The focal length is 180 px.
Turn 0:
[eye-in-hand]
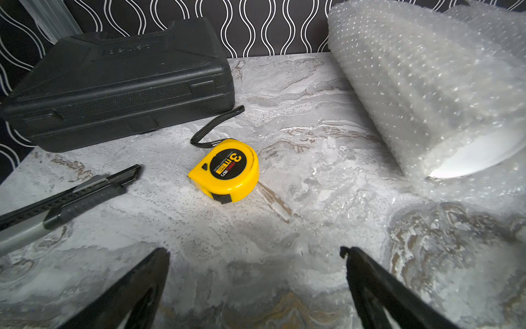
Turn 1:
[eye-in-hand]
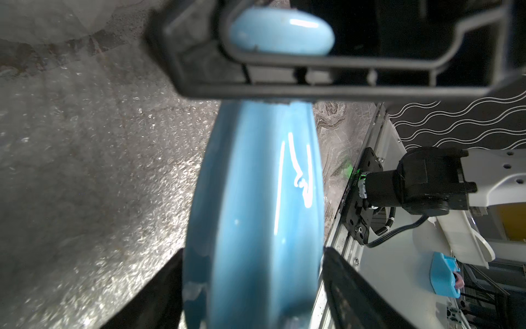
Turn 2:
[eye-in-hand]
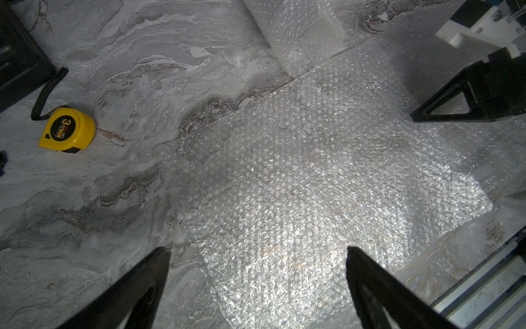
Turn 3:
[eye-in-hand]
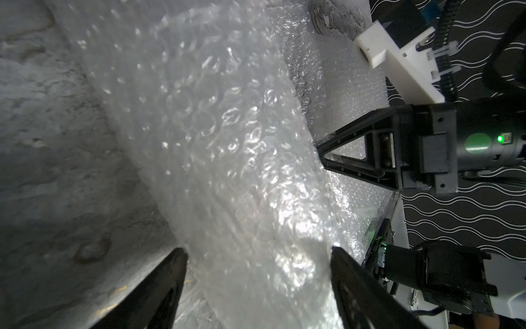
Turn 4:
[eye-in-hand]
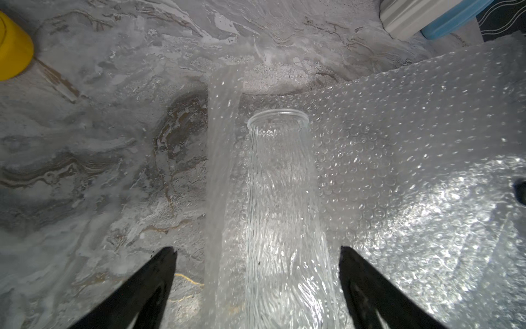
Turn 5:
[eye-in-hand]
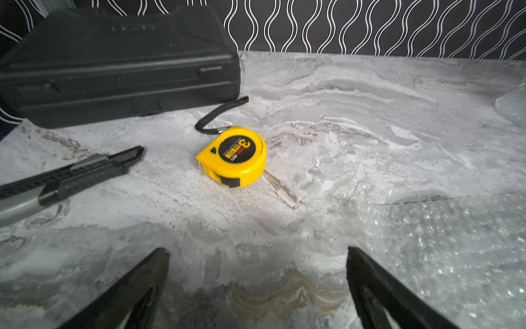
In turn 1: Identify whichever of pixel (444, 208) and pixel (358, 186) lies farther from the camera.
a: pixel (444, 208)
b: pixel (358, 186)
b: pixel (358, 186)

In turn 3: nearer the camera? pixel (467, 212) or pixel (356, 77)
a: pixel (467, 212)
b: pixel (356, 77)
b: pixel (356, 77)

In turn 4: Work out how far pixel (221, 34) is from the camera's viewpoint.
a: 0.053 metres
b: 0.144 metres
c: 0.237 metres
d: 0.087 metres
c: 0.237 metres

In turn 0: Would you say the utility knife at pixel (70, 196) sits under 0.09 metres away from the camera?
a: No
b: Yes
a: No

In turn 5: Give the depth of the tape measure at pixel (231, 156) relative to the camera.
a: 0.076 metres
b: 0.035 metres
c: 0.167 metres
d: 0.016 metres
c: 0.167 metres

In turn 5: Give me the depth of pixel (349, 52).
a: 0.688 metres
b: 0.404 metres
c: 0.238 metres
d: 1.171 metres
b: 0.404 metres

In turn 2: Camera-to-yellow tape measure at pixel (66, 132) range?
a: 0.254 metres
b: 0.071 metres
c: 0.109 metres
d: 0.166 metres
a: 0.254 metres

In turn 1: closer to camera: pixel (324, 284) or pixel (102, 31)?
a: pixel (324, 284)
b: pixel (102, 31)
a: pixel (324, 284)

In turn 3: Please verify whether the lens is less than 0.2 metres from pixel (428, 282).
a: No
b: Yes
a: No

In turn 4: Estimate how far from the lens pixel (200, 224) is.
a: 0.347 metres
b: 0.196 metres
b: 0.196 metres

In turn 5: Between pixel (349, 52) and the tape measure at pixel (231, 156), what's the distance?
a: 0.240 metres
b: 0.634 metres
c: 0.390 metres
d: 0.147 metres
c: 0.390 metres

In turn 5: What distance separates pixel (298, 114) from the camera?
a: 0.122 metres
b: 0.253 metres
b: 0.253 metres

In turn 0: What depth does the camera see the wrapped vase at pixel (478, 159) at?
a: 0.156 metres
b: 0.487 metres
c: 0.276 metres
a: 0.156 metres

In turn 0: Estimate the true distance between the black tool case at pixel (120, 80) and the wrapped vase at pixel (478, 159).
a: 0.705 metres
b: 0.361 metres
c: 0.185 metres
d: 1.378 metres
b: 0.361 metres

